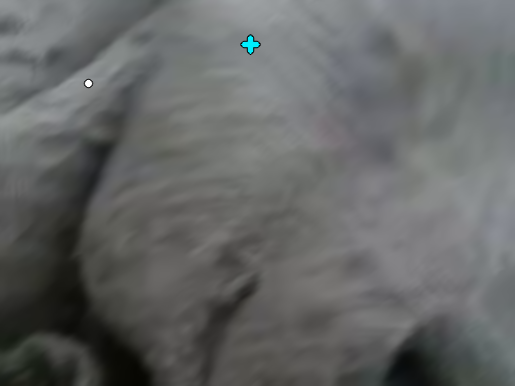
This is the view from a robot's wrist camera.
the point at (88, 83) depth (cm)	11.1
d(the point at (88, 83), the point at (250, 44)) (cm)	2.9
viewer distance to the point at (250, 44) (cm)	10.4
